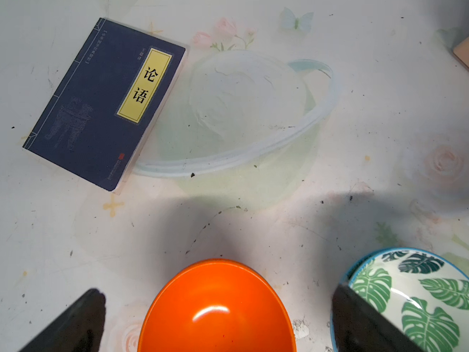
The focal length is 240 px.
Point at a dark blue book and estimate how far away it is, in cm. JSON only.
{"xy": [105, 102], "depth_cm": 28.7}
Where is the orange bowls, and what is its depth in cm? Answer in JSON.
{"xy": [215, 310], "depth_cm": 22.8}
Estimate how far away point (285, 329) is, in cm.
17.8
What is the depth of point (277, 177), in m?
0.270
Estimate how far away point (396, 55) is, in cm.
30.3
